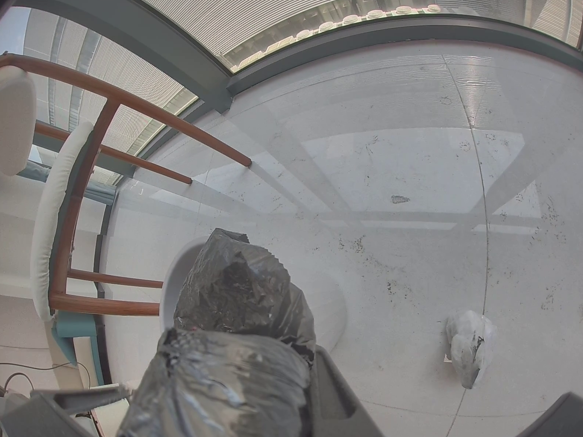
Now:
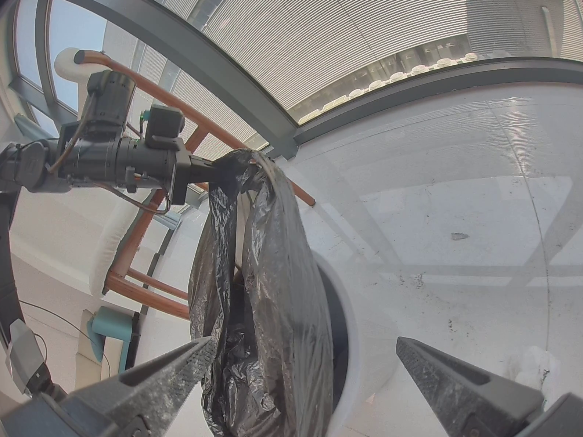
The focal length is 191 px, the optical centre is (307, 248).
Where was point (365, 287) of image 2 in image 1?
[309, 253]
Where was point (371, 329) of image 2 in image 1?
[318, 294]
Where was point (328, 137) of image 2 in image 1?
[267, 86]
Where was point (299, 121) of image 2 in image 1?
[234, 68]
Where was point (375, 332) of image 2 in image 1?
[322, 297]
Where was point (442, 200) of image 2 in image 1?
[387, 160]
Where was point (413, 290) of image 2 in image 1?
[356, 255]
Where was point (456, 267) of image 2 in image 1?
[399, 232]
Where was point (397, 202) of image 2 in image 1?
[340, 161]
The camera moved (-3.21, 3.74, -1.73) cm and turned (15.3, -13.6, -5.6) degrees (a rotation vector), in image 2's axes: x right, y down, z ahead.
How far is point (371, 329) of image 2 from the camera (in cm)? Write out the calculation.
Match in image 1: (318, 294)
Lens distortion: too large to triangulate
Estimated depth ≈ 34.3 cm
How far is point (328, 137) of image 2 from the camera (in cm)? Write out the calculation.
Match in image 1: (267, 86)
Lens distortion: too large to triangulate
Estimated depth ≈ 73.9 cm
